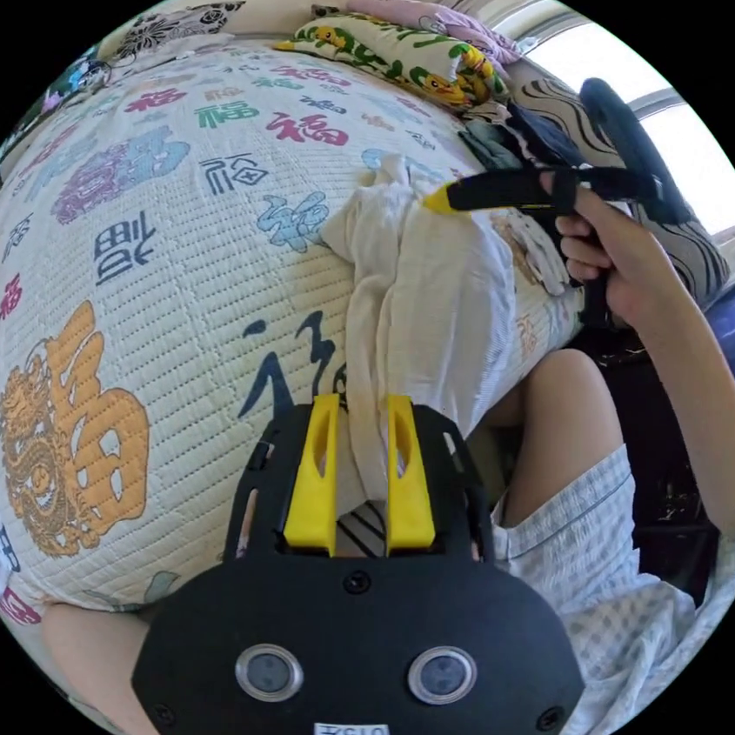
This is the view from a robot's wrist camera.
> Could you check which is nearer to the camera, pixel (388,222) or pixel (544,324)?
Pixel (388,222)
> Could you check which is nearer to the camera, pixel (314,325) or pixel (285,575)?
Pixel (285,575)
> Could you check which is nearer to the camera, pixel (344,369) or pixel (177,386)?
Pixel (177,386)
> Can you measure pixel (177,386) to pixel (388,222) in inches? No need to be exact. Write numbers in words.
Seven inches
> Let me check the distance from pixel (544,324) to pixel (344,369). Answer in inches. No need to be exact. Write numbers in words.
Thirteen inches
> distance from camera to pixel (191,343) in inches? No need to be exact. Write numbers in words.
Five inches
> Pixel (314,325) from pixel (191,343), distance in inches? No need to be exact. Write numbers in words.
Three inches
